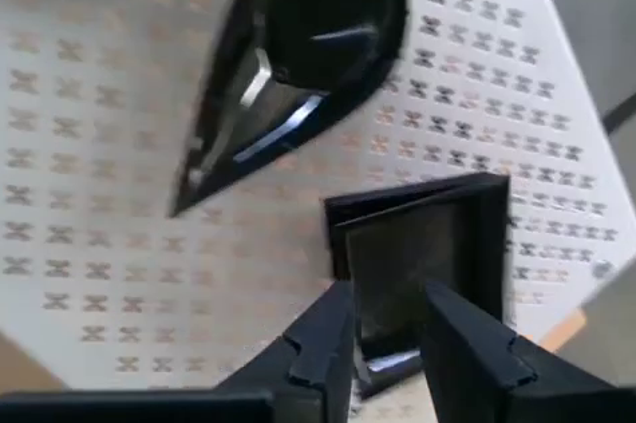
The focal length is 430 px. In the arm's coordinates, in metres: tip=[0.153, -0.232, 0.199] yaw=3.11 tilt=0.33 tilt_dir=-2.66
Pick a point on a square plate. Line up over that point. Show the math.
Square plate: at (427, 255)
Going straight down, the gripper lands at: (330, 242)
Offset right in the picture ≈ 0.042 m
Offset up in the picture ≈ -0.009 m
Picture right, in the arm's axes = (cos(yaw), sin(yaw)) = (cos(3.11), sin(3.11)) = (-1.000, 0.032)
Picture up, in the arm's axes = (-sin(yaw), cos(yaw)) = (-0.032, -1.000)
Move = offset right × picture right + offset up × picture up = 0.042 × (-1.000, 0.032) + (-0.009) × (-0.032, -1.000) = (-0.042, 0.010) m
Target = tip + move = (0.153, -0.232) + (-0.042, 0.010) = (0.111, -0.222) m
Length of the move = √((-0.042)² + 0.010²) = 0.043 m
Lined up already (within 0.02 m)? 0.043 ≥ 0.02, so no
